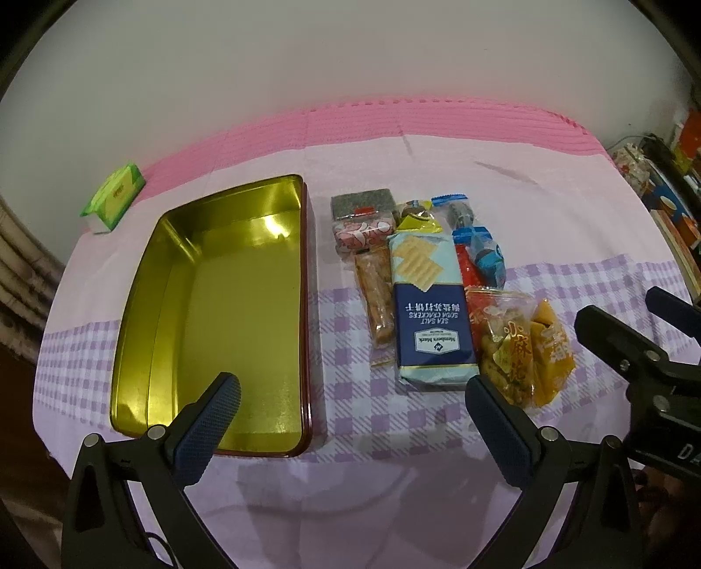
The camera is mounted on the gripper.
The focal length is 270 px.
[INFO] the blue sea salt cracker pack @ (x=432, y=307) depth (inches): 7
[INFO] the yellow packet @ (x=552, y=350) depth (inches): 6
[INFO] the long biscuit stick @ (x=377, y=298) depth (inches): 8
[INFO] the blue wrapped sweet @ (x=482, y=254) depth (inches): 8
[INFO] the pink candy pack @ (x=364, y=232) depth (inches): 8
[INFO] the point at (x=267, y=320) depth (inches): 9
